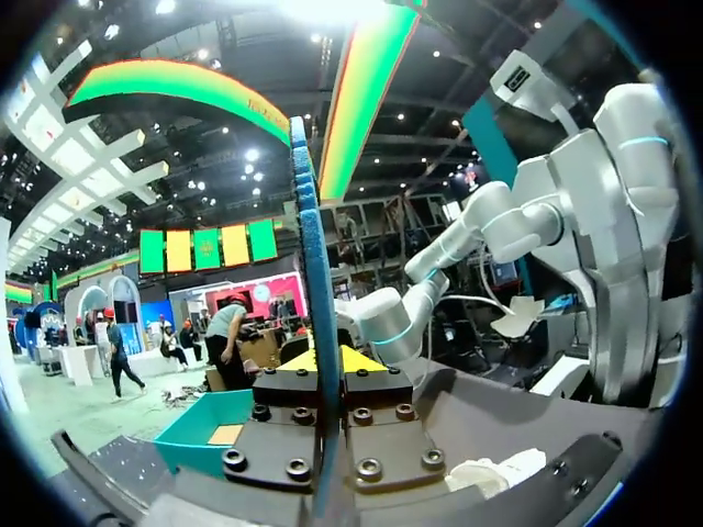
Pixel (177, 305) — depth in feet? Tell me briefly.
=> It's roughly 17.3 feet from the lens.
Which one's further back, pixel (294, 99) or pixel (503, 391)? Tell me briefly.
=> Farther: pixel (294, 99)
Figure out the depth difference between pixel (422, 114) and the closer pixel (479, 217)
(in feet) Tell me briefly.
=> By about 14.2 feet.
How much distance separates the camera from pixel (320, 405) in feet? Tell me briefly.
=> Depth: 0.2 feet.
If I'm looking through this camera, how far away is pixel (147, 310) in feet? Tell me briefly.
=> 15.5 feet, roughly.
